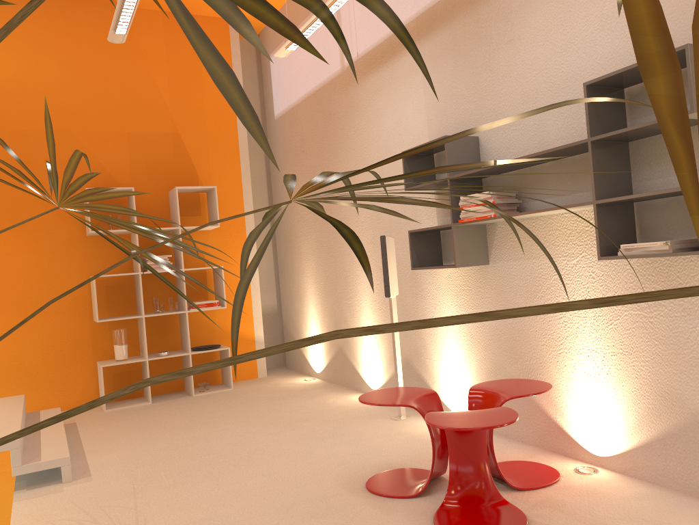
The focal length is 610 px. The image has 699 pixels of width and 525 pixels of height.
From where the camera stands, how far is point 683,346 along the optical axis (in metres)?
2.63

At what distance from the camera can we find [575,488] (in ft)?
9.28

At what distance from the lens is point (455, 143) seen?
363 centimetres

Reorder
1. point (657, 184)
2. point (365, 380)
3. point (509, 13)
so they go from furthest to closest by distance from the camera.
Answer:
point (365, 380) → point (509, 13) → point (657, 184)

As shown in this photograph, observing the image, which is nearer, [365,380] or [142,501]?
[142,501]

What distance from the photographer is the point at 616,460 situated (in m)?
2.98

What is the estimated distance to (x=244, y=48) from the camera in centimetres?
706

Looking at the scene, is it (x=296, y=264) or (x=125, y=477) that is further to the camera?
(x=296, y=264)

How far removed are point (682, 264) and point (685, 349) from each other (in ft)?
1.20

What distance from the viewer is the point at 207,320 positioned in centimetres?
624

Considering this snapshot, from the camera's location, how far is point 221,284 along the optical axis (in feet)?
19.6

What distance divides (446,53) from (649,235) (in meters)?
1.86

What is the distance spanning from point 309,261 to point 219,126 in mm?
1738

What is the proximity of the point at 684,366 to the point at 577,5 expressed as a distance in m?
1.79

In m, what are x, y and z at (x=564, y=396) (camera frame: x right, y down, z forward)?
(1.16, 0.72, 3.25)

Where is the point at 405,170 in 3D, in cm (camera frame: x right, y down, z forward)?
(37, -61, 402)

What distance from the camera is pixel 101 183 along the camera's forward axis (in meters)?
5.82

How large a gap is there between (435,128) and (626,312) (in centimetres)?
183

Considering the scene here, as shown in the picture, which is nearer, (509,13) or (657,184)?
(657,184)

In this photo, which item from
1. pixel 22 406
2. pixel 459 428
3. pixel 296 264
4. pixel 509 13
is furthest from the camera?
pixel 296 264

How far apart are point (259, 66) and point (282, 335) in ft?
10.4

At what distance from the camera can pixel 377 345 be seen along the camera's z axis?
5.01 metres

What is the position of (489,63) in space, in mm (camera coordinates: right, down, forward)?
(829, -1176, 3577)
